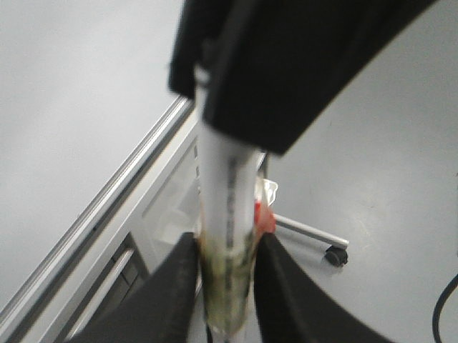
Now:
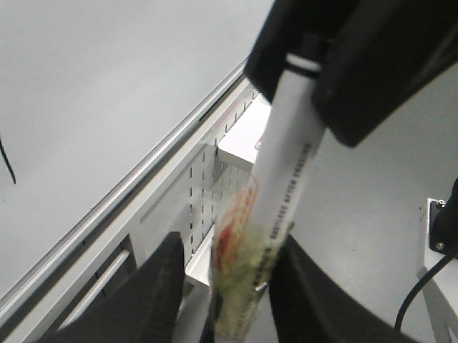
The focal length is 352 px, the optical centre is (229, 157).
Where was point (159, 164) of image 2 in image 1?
[157, 150]
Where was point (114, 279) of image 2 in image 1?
[121, 278]
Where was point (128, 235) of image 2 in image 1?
[130, 232]
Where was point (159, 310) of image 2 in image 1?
on the gripper
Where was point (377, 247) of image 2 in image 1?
[396, 202]
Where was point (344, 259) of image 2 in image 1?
[362, 216]
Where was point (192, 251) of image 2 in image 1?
hidden
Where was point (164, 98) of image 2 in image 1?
[152, 75]
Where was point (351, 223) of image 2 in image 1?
[368, 179]
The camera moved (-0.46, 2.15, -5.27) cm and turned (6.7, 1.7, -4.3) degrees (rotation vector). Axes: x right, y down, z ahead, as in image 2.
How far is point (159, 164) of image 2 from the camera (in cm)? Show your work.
Match in image 1: (157, 150)
Lens distortion: small
With the camera's turn undone = (157, 150) rotated by (-6.7, -1.7, 4.3) degrees = (145, 185)
Parallax in y = 185 - 164 = 21 px
Pixels from centre = 185 - 157 = 28 px
Depth = (focal length * move down - pixels from centre * move ahead) / parallax = (352 * 2.15 - 28 * (-5.27)) / 21 = (756.8 - (-147.56)) / 21 = 904.36 / 21 = 43.1 cm
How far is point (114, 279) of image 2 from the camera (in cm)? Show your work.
Match in image 1: (121, 278)
Lens distortion: small
With the camera's turn undone = (121, 278) rotated by (-6.7, -1.7, 4.3) degrees = (93, 318)
Parallax in y = 318 - 279 = 39 px
Pixels from centre = 318 - 157 = 161 px
Depth = (focal length * move down - pixels from centre * move ahead) / parallax = (352 * 2.15 - 161 * (-5.27)) / 39 = (756.8 - (-848.47)) / 39 = 1605.27 / 39 = 41.2 cm
